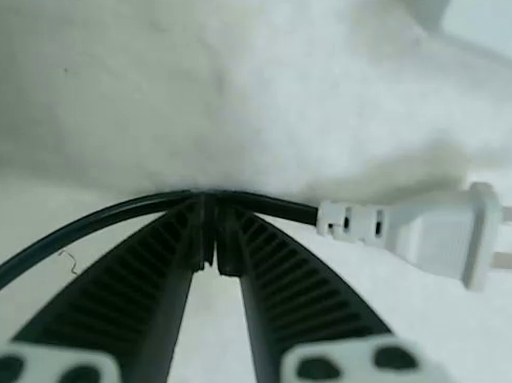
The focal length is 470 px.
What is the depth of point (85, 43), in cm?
12.4
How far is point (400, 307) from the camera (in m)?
0.17
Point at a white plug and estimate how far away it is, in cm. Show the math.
Position in the image: (440, 230)
Opposite edges: (426, 271), (456, 191)
Size in the image = sqrt((456 - 426)^2 + (271 - 191)^2) = 85 px
Physical size: about 2.4 cm
Distance from the camera = focal length * physical size / size in the image = 470 * 2.4 / 85 = 13.3 cm
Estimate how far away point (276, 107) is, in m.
0.13
